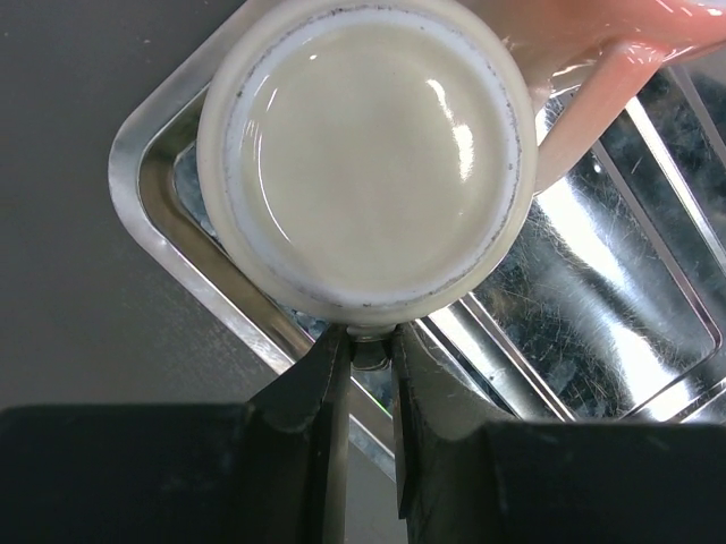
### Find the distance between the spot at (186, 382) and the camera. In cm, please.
I'd say 20.8 cm.

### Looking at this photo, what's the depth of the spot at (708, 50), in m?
Around 0.107 m.

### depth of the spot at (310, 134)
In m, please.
Roughly 0.098 m from the viewpoint.

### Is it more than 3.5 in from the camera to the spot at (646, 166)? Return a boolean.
True

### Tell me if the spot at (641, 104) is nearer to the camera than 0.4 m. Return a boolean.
True

